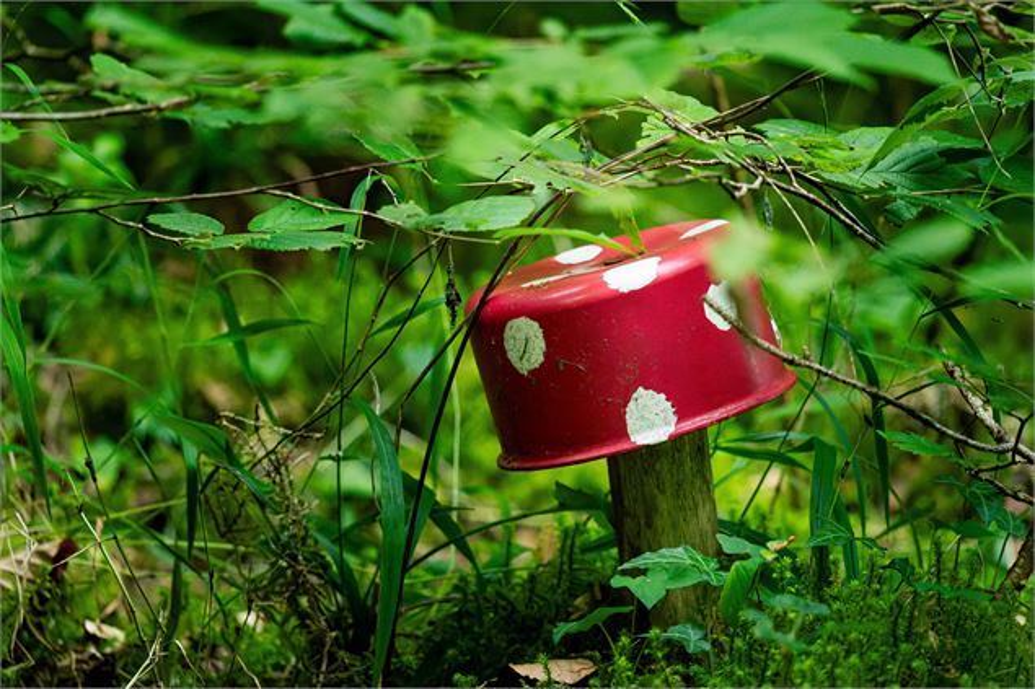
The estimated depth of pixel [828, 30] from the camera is 86.1 cm.
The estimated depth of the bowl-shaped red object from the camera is 115.3 cm.
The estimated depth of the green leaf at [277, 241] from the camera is 110.6 cm.
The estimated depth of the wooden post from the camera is 123.5 cm.
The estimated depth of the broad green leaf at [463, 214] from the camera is 105.4 cm.
